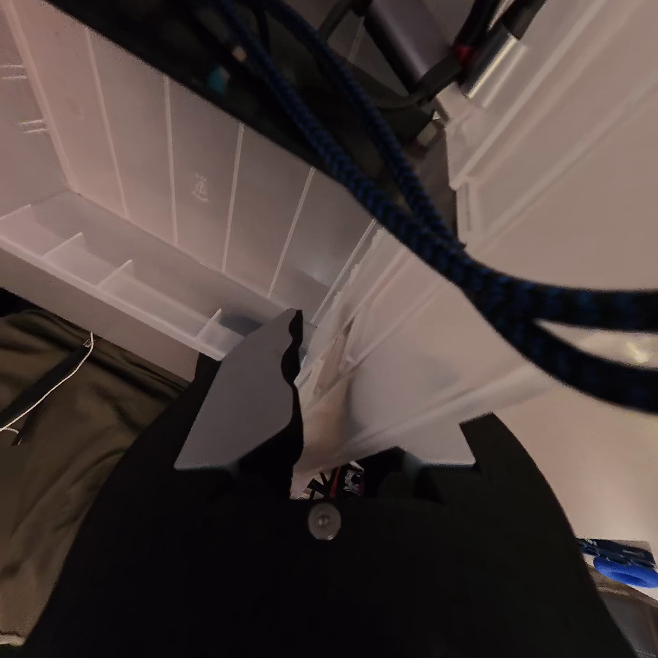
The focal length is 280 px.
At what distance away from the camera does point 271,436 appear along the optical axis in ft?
0.227

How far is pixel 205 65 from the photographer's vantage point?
0.078 metres

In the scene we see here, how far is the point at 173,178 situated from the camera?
0.488 feet

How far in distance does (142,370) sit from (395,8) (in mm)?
452

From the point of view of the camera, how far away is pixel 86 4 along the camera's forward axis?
0.237 feet

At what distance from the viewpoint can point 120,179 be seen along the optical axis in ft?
0.527

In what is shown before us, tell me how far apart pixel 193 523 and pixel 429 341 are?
5.8 centimetres

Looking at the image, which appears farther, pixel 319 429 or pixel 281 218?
pixel 281 218

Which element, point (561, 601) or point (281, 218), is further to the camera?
point (281, 218)

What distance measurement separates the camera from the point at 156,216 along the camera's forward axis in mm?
173

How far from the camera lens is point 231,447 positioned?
0.067 m

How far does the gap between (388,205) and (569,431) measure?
222 millimetres

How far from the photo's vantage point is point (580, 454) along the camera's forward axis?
0.201m

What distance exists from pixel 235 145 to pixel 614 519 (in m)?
0.414

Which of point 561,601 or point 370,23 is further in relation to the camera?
point 370,23

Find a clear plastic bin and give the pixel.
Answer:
(213, 199)

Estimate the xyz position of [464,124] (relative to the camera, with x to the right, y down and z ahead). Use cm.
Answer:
(3.9, -5.9, 8.0)

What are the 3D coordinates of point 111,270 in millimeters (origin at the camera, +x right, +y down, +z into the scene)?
(-132, -36, 168)

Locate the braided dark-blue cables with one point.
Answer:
(374, 192)
